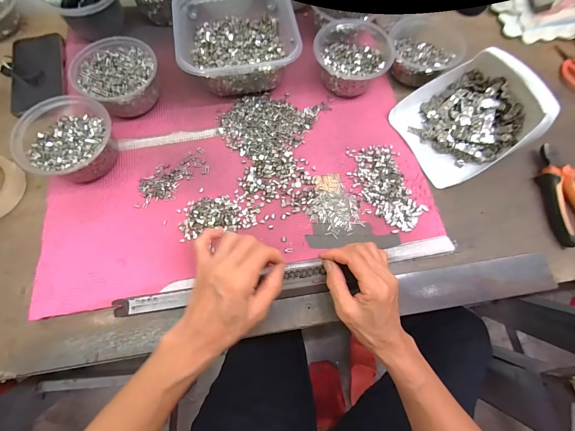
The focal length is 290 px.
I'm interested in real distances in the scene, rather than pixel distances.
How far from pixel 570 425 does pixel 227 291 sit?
0.509m

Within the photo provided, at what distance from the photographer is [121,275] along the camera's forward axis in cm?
35.5

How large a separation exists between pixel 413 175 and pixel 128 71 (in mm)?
440

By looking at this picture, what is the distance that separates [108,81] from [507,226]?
59.3 centimetres

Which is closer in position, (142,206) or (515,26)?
(142,206)

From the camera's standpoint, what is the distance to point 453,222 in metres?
0.407

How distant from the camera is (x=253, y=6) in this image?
1.711ft

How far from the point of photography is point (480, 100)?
423 mm

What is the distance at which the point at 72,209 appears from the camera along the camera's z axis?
38.5 cm

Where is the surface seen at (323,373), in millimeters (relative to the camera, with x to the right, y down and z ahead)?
(114, 502, 908)

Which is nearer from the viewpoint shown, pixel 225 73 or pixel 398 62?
pixel 225 73

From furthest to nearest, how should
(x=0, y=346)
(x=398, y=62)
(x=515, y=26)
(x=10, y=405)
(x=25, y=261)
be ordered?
(x=10, y=405) → (x=515, y=26) → (x=398, y=62) → (x=25, y=261) → (x=0, y=346)

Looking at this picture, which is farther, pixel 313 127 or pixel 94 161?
pixel 313 127

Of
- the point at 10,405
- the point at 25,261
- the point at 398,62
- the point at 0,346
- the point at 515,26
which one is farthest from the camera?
the point at 10,405

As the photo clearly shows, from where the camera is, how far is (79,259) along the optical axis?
361mm

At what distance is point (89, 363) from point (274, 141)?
1.189 feet

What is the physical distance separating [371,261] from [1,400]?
36.39 inches

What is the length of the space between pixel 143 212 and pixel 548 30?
0.764m

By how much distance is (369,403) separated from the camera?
1.596 ft

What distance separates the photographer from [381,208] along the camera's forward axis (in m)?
0.392

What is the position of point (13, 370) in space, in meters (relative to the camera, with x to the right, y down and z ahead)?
(-0.312, 0.177, 0.326)

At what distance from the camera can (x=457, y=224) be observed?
1.330ft

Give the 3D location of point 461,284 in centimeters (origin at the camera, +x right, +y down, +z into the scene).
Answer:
(22.2, 8.8, 36.6)
